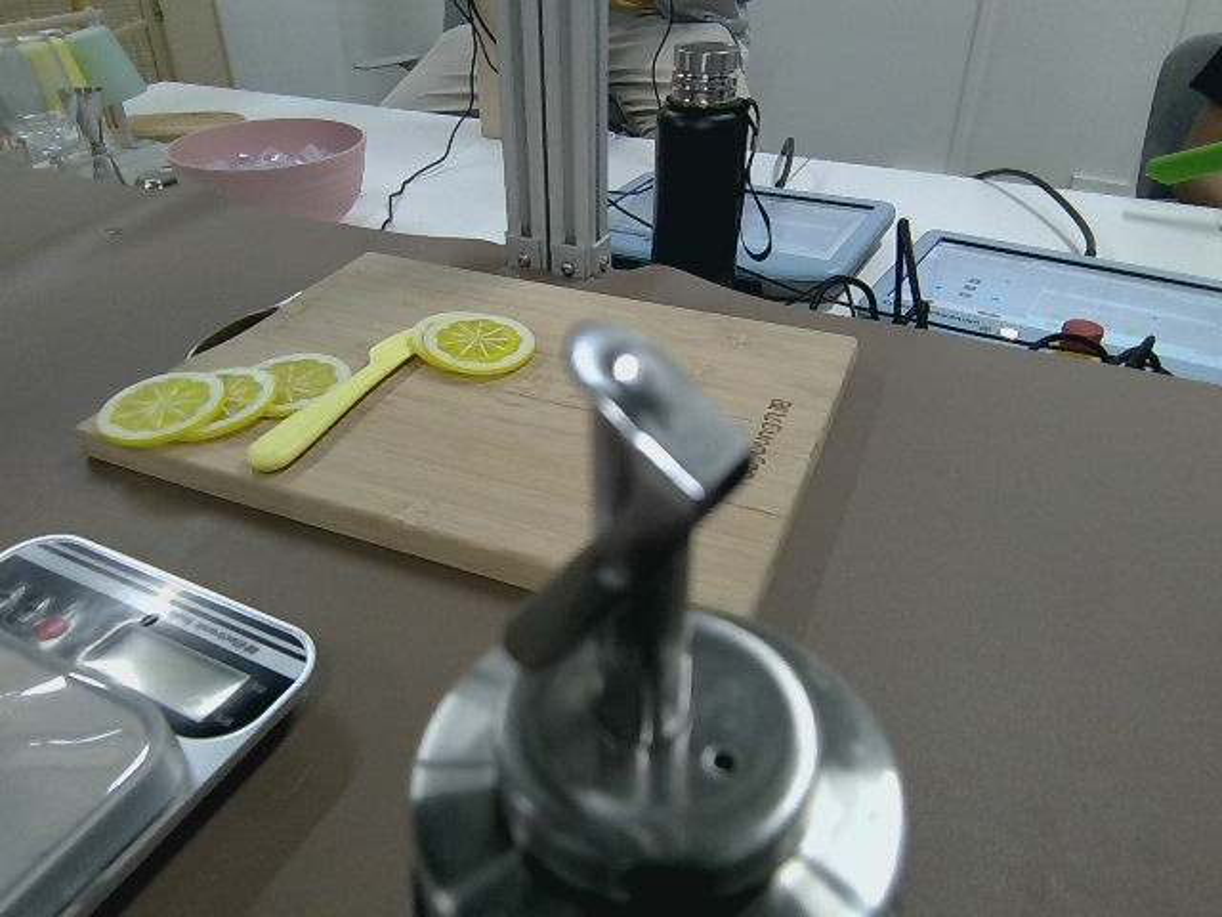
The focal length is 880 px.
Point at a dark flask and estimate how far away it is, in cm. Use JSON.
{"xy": [701, 119], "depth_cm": 65.4}
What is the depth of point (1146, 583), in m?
0.354
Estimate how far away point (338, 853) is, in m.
0.258
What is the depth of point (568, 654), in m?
0.088
